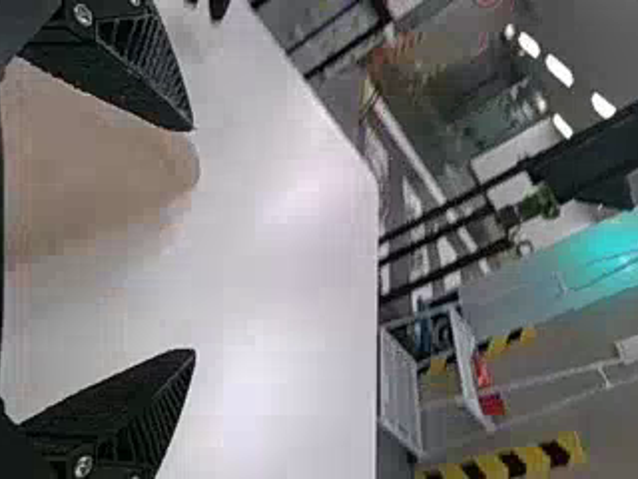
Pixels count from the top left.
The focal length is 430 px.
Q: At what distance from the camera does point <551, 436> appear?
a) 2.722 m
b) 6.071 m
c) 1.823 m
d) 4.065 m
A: c) 1.823 m
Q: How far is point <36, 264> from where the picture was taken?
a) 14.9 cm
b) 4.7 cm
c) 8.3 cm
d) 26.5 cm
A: d) 26.5 cm
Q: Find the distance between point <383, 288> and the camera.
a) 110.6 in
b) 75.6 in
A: a) 110.6 in
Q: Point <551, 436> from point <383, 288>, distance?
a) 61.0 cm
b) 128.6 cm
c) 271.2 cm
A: b) 128.6 cm
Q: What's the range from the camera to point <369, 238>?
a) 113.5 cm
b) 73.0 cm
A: b) 73.0 cm
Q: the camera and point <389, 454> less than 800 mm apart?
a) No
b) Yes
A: a) No
